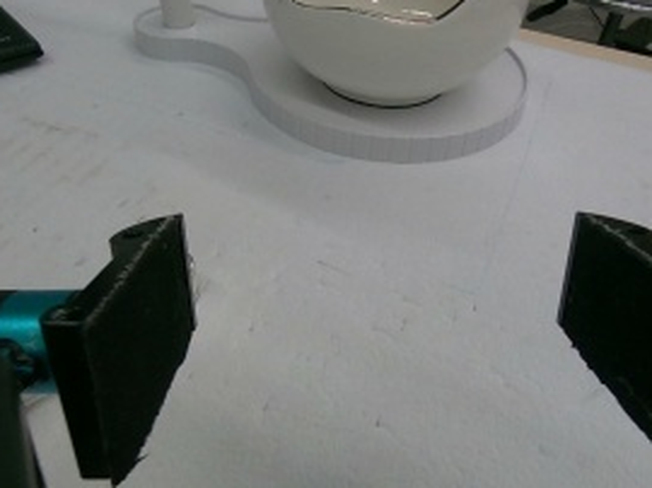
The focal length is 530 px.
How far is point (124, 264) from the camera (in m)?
0.086
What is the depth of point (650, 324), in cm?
8.6
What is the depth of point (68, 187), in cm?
24.4
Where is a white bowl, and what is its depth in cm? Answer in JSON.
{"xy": [394, 42], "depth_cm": 22.6}
